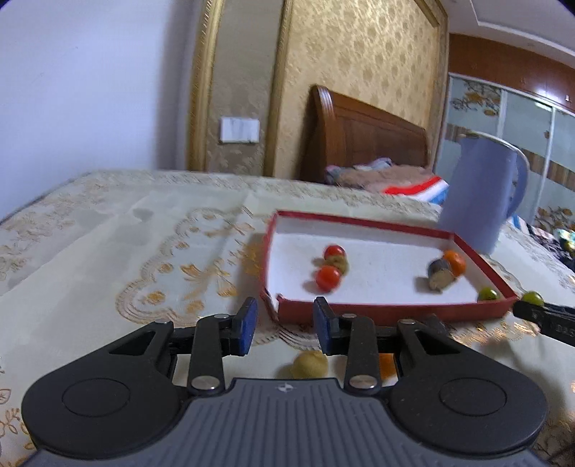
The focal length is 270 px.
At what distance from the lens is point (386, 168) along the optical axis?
60.89 inches

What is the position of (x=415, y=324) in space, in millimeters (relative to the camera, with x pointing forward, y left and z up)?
(90, -50, -33)

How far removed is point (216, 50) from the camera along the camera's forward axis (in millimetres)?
752

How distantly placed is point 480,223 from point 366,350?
0.51 m

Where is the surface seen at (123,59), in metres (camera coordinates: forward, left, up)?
(0.617, 0.528, 0.587)

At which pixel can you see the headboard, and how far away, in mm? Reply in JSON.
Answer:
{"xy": [366, 140], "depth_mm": 1513}

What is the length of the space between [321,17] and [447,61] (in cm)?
280.4

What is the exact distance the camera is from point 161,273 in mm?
276

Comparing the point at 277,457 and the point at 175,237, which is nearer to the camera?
the point at 277,457

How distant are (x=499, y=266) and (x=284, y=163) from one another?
1.04 m

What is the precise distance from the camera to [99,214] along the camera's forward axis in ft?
1.24

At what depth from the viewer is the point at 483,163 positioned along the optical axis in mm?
398

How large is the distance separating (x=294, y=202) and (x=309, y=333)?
0.35 meters

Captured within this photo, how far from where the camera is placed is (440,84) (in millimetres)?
2304

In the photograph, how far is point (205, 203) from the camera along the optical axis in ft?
1.56

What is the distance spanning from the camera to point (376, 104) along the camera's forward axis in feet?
5.41

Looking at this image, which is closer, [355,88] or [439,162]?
[355,88]

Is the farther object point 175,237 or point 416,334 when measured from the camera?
point 175,237
